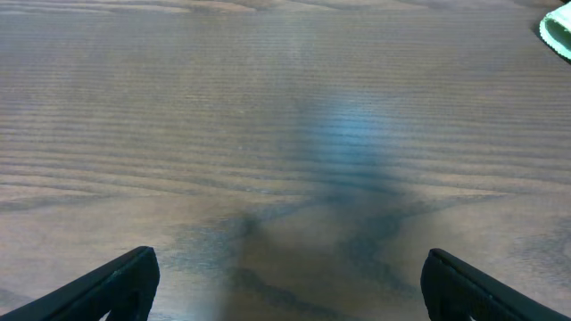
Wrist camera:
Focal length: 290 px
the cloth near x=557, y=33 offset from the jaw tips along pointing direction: 194 millimetres
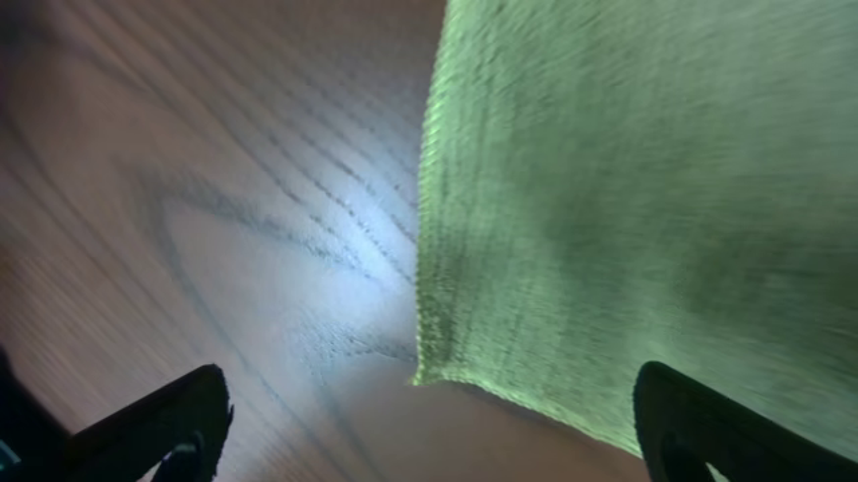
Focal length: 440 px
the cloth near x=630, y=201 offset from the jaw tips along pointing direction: 43 millimetres
